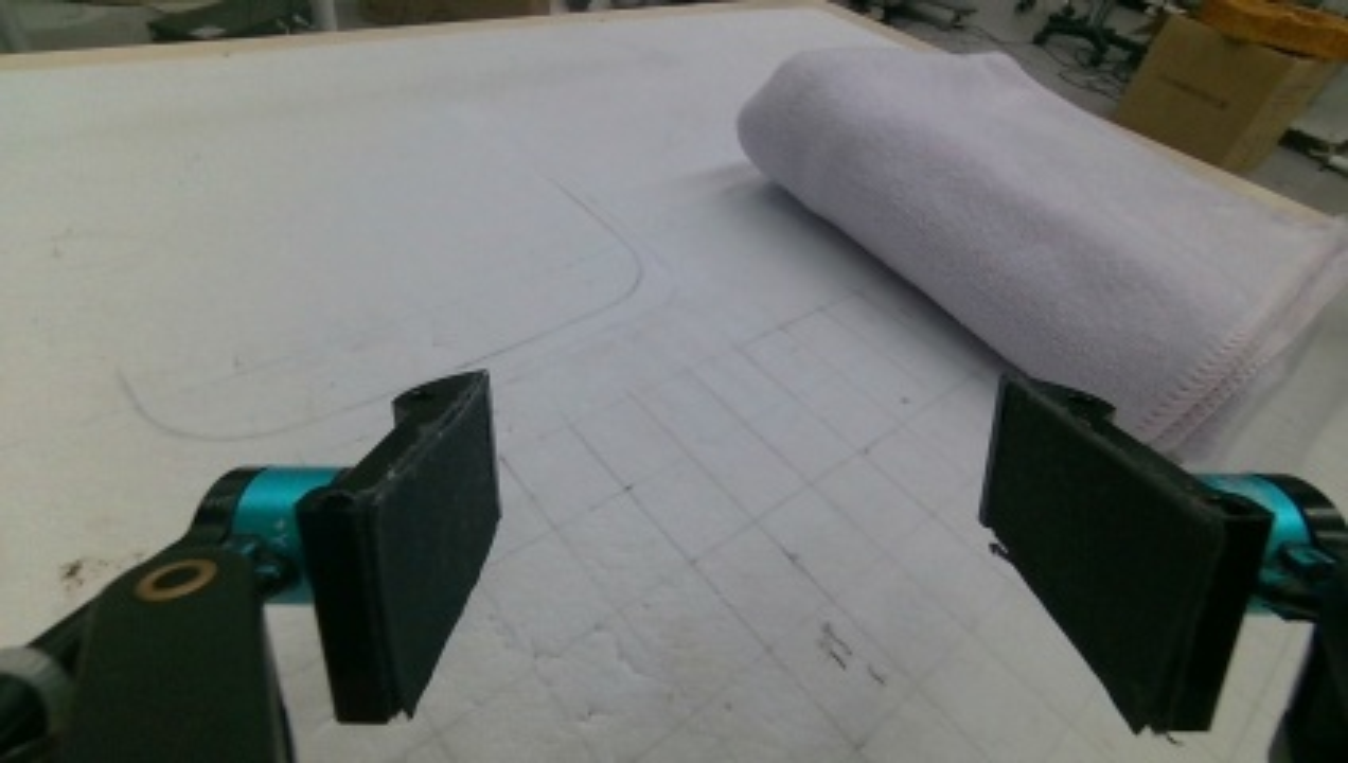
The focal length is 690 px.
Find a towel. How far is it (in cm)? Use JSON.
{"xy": [1031, 240], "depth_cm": 20.1}
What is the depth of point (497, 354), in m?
0.185
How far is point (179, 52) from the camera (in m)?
0.297
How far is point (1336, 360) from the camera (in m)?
0.256
